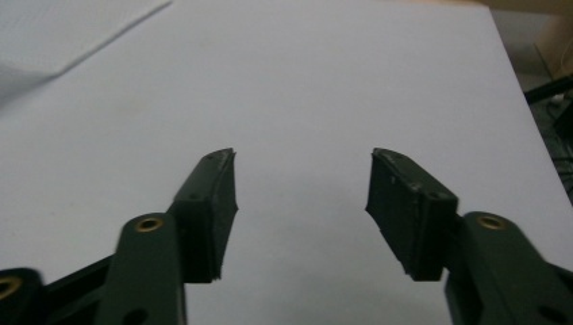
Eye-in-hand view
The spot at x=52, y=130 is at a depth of 21.7 cm.
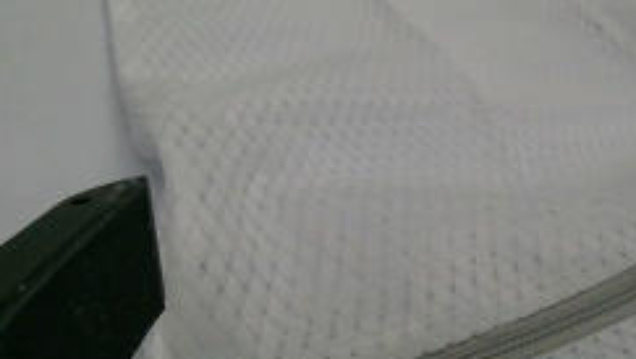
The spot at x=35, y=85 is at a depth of 25.1 cm.
